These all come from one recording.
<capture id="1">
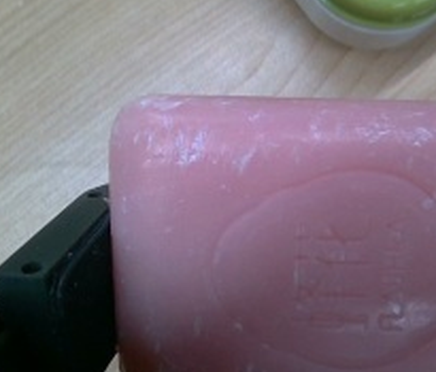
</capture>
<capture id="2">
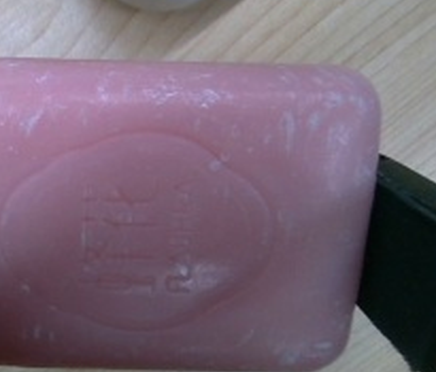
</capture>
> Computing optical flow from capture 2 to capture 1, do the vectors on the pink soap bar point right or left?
right
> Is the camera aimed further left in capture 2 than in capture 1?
no
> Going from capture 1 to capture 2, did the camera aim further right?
yes
